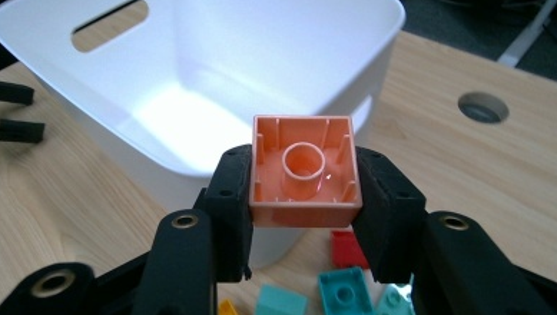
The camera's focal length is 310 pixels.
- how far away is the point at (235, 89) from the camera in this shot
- around 0.369 m
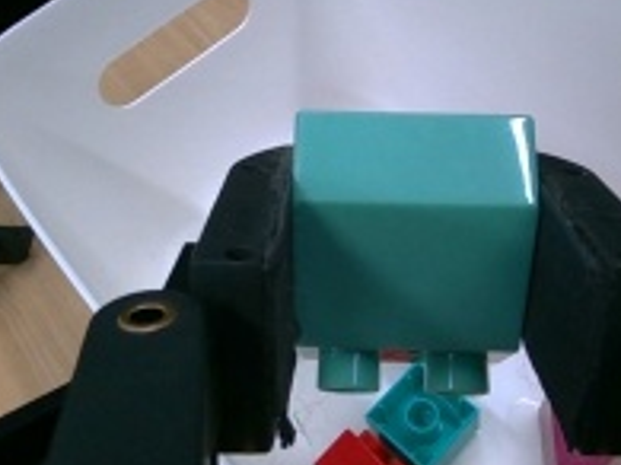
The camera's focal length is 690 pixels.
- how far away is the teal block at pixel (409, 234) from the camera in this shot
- around 0.096 m
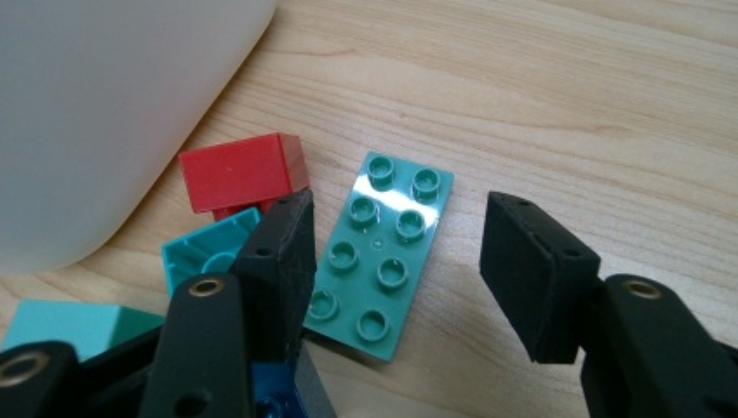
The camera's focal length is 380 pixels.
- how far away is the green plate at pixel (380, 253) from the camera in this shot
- around 0.119 m
